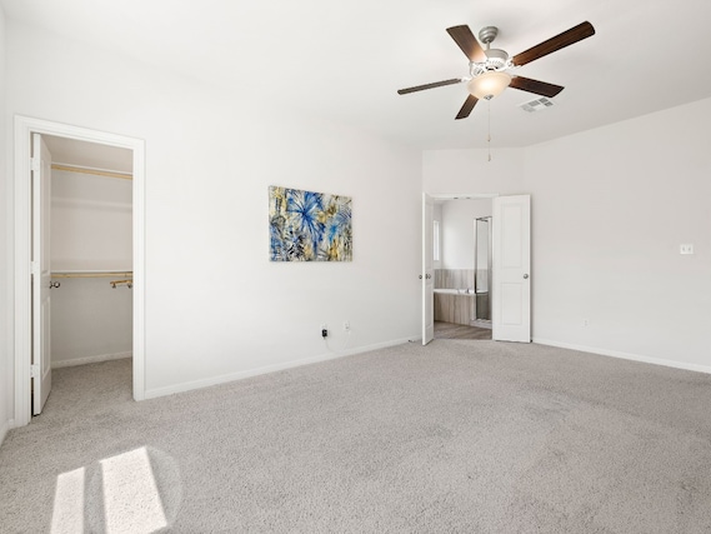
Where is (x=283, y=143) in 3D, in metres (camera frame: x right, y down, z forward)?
(-0.74, -1.28, 3.77)

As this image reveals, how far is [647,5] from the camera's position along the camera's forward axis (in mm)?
2210

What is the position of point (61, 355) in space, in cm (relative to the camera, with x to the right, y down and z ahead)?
(-310, 94, 394)

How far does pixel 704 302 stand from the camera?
3544 mm

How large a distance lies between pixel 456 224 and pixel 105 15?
6.67 metres

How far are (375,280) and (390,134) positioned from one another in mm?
1851

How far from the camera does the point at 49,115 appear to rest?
2.64m

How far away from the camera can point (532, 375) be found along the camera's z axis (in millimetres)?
3453

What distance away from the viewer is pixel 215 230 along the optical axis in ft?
10.9

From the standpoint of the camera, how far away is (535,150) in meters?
4.89

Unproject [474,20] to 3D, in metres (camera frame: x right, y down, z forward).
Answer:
(0.80, -1.65, 2.38)

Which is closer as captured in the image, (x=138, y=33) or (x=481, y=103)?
(x=138, y=33)

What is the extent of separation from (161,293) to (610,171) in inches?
197

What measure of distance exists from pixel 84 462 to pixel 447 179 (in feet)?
15.6

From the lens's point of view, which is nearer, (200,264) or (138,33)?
(138,33)

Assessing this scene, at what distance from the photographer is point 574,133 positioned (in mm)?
4465

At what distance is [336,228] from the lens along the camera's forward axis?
4.16 metres

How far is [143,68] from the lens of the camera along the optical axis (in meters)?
2.99

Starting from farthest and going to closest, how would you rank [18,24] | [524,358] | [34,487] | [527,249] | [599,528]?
[527,249]
[524,358]
[18,24]
[34,487]
[599,528]

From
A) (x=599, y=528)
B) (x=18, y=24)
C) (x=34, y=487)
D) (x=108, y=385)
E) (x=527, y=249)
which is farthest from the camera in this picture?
(x=527, y=249)

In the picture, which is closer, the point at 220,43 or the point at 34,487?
the point at 34,487

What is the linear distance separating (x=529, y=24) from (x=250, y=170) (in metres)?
2.58

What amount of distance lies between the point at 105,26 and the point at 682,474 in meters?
4.44
